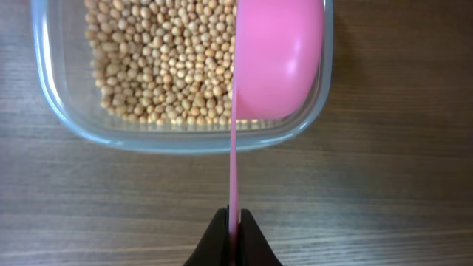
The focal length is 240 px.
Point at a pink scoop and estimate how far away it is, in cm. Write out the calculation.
Pixel: (279, 24)
Edges: (235, 57), (318, 61)
Size in the image = sqrt((318 - 235)^2 + (61 - 57)^2) = 83 px
True size ≈ 3.4 cm
Depth = focal length * true size / size in the image = 240 * 3.4 / 83 = 9.8 cm
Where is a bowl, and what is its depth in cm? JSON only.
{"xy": [63, 50], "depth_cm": 12.7}
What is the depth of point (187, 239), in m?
0.217
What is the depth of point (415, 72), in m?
0.226
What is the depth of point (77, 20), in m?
0.139
